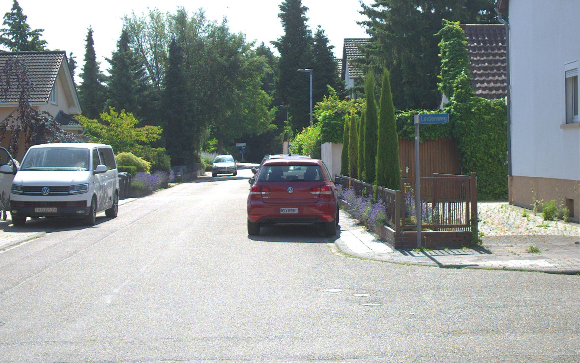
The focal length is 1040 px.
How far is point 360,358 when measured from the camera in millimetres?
7805

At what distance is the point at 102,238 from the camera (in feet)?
66.8

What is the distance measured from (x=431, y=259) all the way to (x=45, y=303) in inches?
246

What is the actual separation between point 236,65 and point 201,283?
187 feet

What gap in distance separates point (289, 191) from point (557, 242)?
5109 mm

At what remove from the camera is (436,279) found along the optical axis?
508 inches

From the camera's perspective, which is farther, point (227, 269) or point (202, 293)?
point (227, 269)

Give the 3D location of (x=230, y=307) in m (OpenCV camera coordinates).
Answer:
(-0.60, 1.32, 10.64)

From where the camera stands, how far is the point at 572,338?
862 cm

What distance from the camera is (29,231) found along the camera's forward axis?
73.8 ft

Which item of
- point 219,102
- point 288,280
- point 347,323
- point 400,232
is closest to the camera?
point 347,323

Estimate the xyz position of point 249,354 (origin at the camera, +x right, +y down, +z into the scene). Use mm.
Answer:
(-303, 1356, 8010)

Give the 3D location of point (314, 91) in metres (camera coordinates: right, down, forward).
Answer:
(1.76, -5.68, 68.59)

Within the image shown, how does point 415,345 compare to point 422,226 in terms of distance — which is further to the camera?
point 422,226

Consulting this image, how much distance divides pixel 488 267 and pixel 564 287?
2.30 meters

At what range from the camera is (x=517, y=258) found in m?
15.1

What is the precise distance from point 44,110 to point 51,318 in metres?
31.6

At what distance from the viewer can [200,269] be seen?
1407 centimetres

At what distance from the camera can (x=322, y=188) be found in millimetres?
19654

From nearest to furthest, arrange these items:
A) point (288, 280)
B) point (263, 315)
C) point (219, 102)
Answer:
1. point (263, 315)
2. point (288, 280)
3. point (219, 102)

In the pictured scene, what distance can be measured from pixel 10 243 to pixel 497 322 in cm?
1232

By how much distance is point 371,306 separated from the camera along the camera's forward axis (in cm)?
1081

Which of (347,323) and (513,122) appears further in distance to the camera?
(513,122)
